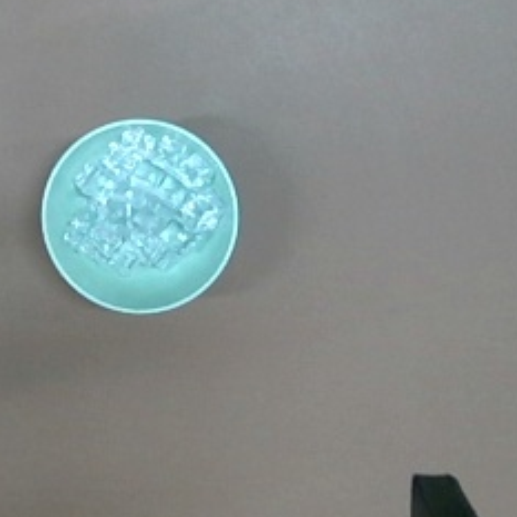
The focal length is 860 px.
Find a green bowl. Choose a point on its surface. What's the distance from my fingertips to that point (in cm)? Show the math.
Where the fingertips would meet: at (159, 493), depth: about 16.4 cm
Green bowl: at (149, 289), depth: about 60.8 cm
Forward = object depth - fingertip depth = 60.8 - 16.4 = 44.4 cm
Right of the fingertips: about -3.6 cm
Down from the fingertips: about 1.7 cm
Distance = sqrt(forward^2 + right^2 + down^2) = sqrt(44.4^2 + (-3.6)^2 + 1.7^2) = 44.6 cm
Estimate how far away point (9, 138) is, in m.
0.631
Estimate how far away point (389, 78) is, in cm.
63.0
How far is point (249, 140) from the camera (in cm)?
63.4
